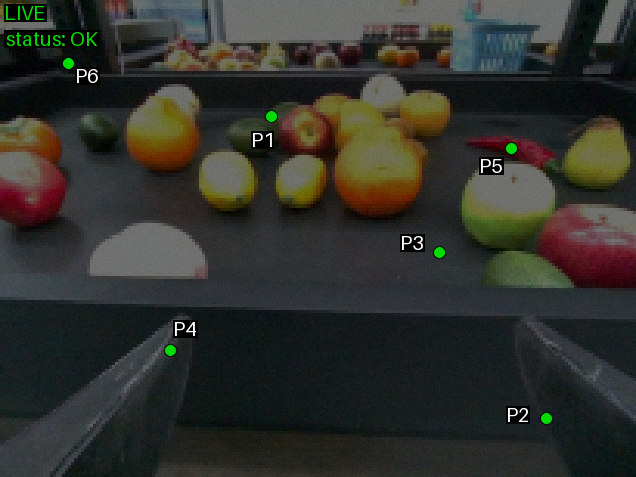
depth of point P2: 3 in.
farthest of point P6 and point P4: Point P6.
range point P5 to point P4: 25 in.
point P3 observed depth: 15 in.
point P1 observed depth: 25 in.
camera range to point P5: 24 in.
